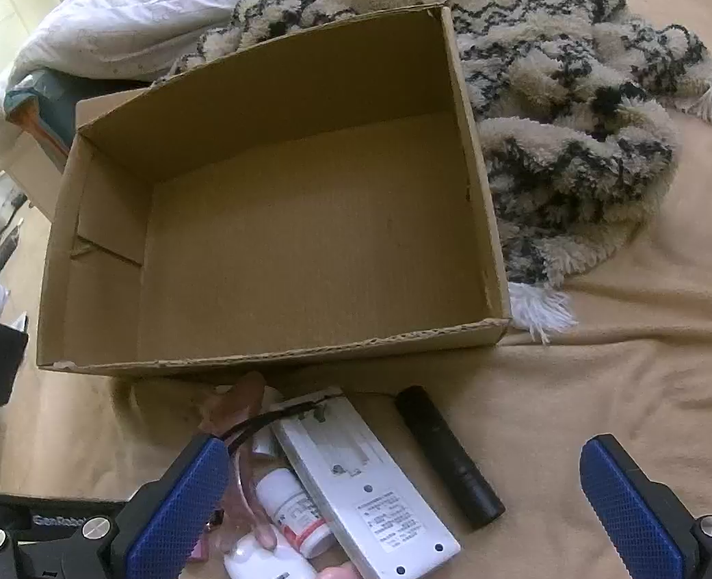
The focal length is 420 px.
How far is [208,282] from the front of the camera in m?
0.312

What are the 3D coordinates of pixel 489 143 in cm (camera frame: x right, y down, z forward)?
(8.4, -9.6, 25.3)

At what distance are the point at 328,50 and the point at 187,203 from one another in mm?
183

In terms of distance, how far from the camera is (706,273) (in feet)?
0.690

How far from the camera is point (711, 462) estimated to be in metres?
0.153

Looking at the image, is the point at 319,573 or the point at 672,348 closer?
the point at 319,573

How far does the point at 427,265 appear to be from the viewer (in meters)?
0.265

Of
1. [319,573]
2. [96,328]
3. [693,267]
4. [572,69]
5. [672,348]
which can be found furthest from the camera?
[96,328]

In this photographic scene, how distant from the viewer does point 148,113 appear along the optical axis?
0.869 ft

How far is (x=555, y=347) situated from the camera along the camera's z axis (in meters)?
0.220

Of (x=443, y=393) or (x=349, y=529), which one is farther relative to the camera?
(x=443, y=393)

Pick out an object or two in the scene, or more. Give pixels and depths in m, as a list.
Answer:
- white remote [370,502]: 0.186 m
- black tube [452,464]: 0.198 m
- open cardboard box [274,214]: 0.311 m
- fuzzy blanket [575,118]: 0.248 m

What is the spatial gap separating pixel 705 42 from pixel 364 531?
0.756 metres

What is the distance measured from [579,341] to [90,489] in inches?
14.47

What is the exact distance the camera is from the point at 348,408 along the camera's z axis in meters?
0.228

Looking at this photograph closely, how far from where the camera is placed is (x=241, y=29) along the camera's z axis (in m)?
0.413

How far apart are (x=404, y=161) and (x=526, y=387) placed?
6.90 inches

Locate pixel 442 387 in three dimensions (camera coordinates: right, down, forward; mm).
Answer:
(49, 55, 231)
